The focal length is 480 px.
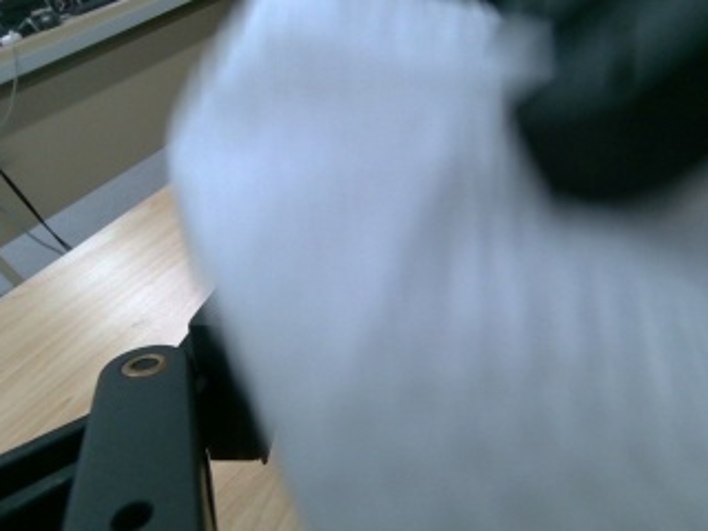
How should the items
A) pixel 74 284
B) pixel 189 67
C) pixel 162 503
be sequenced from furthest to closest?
pixel 189 67, pixel 74 284, pixel 162 503

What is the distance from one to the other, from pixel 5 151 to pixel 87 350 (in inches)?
50.10

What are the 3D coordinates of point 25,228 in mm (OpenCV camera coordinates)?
(-908, -101, 1387)

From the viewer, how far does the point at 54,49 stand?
131.9 centimetres

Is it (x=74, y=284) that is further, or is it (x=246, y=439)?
(x=74, y=284)

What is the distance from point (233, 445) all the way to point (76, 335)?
12.16 inches

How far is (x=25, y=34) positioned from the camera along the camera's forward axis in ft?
4.776

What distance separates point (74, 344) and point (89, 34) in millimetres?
1361

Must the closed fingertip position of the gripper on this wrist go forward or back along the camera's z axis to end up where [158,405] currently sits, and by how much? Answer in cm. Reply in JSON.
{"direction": "back", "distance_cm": 3.9}

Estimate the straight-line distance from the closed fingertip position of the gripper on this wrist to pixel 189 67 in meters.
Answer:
1.730

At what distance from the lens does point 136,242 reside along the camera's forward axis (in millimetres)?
423

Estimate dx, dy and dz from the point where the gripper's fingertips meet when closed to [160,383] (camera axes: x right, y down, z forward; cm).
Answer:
(-4.8, 1.7, -3.4)

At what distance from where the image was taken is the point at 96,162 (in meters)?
1.474

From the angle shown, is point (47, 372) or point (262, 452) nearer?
point (262, 452)

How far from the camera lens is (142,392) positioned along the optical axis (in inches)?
2.93

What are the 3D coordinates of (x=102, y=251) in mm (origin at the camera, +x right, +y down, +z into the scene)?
(-217, -12, 430)

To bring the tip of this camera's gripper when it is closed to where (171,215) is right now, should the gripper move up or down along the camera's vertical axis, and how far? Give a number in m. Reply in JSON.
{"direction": "up", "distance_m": 0.047}

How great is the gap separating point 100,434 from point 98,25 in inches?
64.43

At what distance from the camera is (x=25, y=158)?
134.0 cm

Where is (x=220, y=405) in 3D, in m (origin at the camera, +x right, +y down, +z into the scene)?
(-0.023, 0.025, 0.086)

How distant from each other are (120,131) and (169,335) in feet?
4.611

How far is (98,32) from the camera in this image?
4.547 feet

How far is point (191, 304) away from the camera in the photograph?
0.329m

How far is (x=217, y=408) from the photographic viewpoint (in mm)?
86

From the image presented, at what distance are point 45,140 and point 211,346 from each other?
1.558 meters

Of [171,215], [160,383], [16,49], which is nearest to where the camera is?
[160,383]

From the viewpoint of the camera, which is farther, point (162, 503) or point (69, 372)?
point (69, 372)
